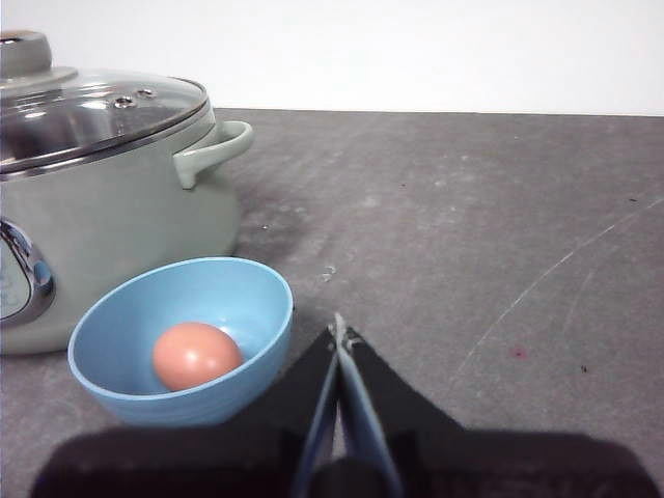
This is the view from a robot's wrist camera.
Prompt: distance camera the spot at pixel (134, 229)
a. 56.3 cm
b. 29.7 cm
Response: b.

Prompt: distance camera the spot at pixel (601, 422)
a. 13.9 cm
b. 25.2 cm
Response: b.

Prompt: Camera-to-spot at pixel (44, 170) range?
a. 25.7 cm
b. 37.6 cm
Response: a.

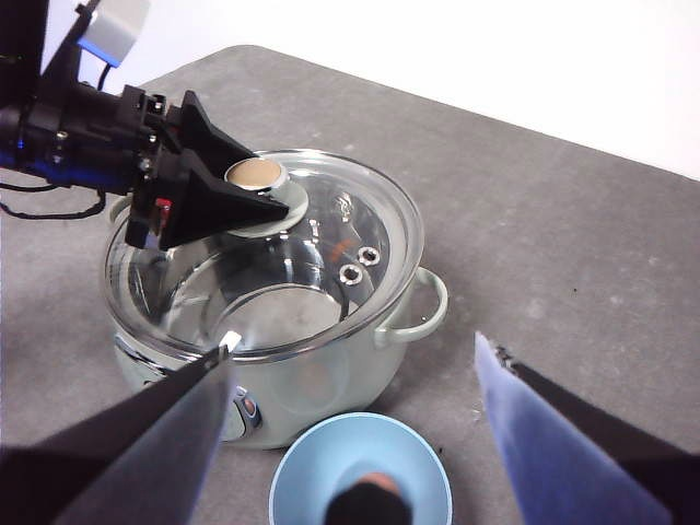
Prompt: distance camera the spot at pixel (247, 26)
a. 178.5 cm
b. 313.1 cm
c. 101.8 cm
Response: c.

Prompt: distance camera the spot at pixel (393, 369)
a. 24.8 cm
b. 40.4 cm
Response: b.

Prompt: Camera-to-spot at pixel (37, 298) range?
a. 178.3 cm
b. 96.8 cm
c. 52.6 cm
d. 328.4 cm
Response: c.

